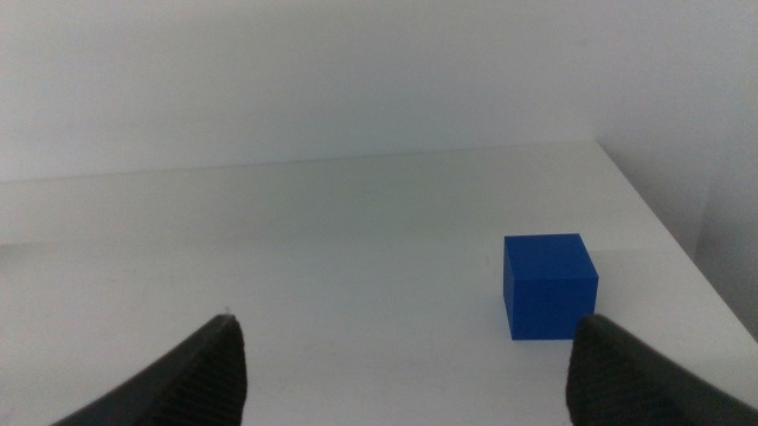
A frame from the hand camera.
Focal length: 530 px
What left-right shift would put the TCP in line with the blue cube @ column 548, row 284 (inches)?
right by 3.8
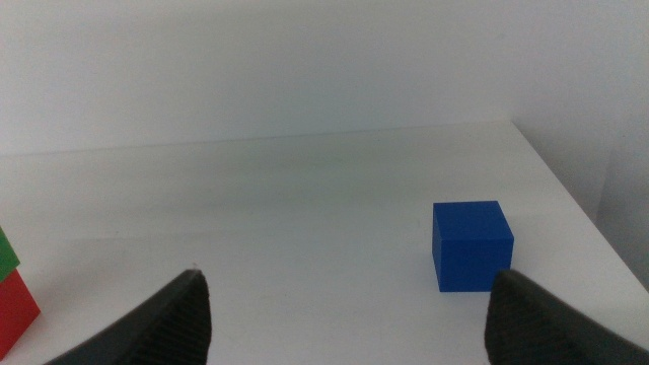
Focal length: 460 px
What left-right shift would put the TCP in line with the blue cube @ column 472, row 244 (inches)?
right by 3.9
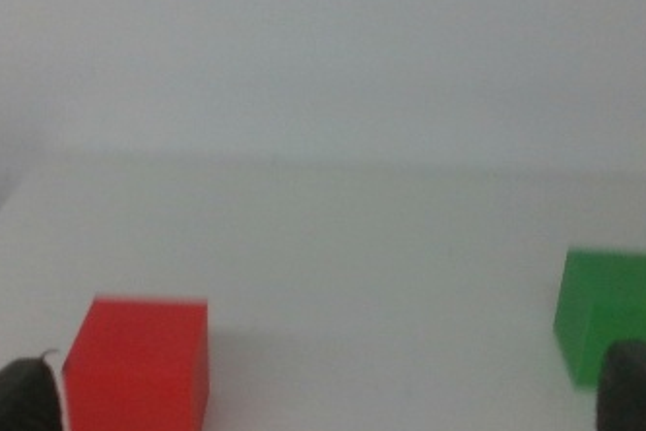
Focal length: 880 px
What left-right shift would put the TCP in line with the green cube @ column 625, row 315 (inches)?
right by 5.7
